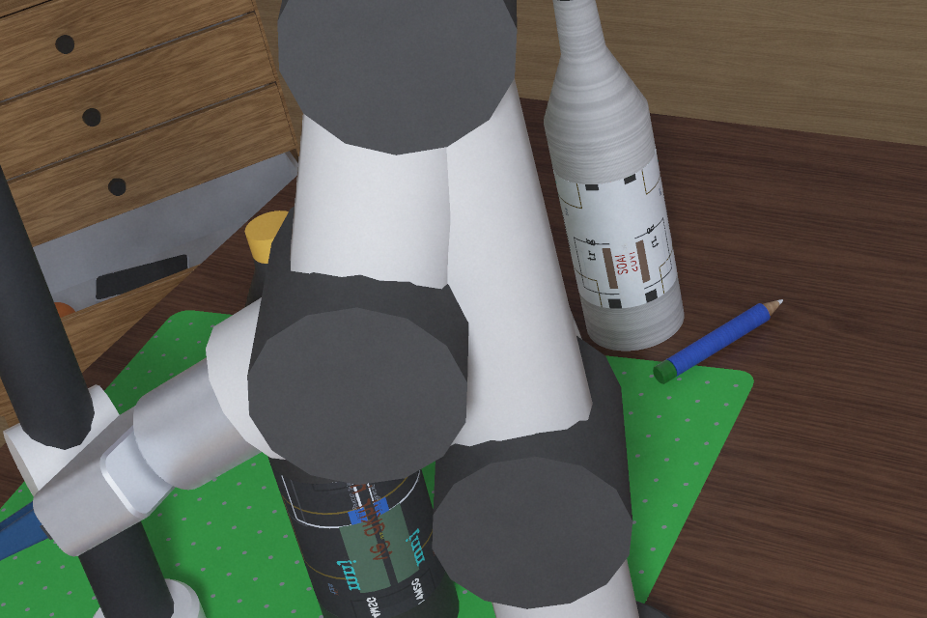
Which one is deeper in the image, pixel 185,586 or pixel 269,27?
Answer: pixel 269,27
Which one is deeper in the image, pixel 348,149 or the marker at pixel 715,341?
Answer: the marker at pixel 715,341
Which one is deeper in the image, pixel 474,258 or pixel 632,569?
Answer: pixel 632,569
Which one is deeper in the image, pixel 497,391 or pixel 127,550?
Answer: pixel 127,550
